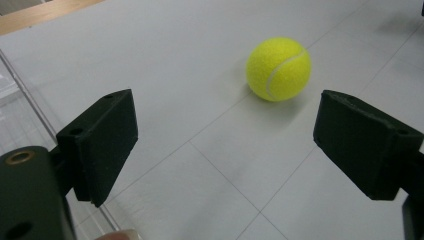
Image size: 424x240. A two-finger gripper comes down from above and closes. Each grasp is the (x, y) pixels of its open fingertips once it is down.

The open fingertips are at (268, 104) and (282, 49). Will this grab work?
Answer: Yes

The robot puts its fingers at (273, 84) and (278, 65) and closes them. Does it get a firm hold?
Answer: No

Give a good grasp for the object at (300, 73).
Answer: [[234, 69], [318, 76]]

